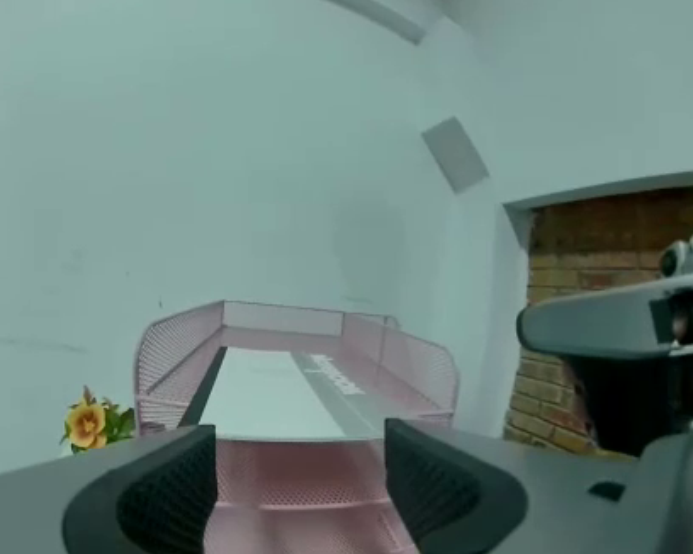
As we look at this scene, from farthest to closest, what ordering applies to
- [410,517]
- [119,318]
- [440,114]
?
[440,114]
[119,318]
[410,517]

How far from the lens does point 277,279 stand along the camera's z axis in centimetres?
55.2

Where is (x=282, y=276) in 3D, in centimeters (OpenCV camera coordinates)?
(-14.1, -0.3, 55.8)

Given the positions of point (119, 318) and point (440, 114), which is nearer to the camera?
point (119, 318)

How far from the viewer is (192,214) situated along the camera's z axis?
18.39 inches

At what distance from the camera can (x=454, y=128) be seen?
0.702m

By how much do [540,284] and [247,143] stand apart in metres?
0.908

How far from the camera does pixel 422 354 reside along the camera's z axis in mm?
220

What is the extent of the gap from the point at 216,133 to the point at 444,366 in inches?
24.00

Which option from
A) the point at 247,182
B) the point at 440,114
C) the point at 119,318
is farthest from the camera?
the point at 440,114

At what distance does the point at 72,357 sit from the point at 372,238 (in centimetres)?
75.5

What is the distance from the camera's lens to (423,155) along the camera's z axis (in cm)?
78.7

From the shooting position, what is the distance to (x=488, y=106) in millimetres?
743

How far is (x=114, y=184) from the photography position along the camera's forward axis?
0.385 m

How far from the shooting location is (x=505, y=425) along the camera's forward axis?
0.711 metres

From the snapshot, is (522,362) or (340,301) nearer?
(340,301)

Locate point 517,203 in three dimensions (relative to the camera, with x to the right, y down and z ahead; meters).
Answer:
(0.515, -0.229, 0.719)

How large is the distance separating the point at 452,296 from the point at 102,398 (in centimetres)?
96.3

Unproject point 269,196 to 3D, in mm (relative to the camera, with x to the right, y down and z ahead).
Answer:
(-168, -184, 548)

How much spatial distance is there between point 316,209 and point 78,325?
0.583 metres

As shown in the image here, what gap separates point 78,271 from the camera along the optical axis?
1.131ft

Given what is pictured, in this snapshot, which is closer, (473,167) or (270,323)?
(270,323)

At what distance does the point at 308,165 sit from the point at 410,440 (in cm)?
62.5
